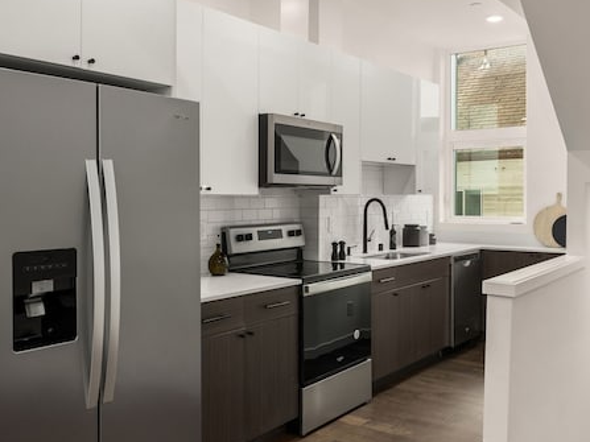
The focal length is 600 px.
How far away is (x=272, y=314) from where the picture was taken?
332 cm

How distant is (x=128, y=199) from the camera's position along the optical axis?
7.75ft

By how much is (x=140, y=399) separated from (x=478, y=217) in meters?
4.63

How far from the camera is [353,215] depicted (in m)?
5.03

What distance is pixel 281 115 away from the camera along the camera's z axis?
3692 mm

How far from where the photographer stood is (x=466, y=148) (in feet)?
20.6

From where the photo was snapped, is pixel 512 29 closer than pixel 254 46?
No

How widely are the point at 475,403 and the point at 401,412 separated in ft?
1.81

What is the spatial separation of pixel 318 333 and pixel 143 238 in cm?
153

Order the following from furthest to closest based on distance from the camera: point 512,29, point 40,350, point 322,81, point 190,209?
point 512,29, point 322,81, point 190,209, point 40,350

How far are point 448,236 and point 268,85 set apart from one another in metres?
3.30

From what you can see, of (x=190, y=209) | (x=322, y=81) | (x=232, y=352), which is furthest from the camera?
(x=322, y=81)

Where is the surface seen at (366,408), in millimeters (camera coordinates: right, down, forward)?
(478, 1248, 3999)

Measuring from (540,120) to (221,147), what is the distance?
368 cm

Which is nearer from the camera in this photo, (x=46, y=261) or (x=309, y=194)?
(x=46, y=261)

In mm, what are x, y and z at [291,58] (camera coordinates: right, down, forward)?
(-24, -1056, 3850)

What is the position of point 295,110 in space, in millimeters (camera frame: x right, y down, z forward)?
(2, -728, 3894)

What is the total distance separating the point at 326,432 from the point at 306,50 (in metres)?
2.44

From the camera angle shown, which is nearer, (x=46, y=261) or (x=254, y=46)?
(x=46, y=261)

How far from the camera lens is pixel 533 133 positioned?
573cm

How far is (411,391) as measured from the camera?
4339 millimetres

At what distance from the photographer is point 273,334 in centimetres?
334

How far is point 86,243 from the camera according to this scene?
2223mm
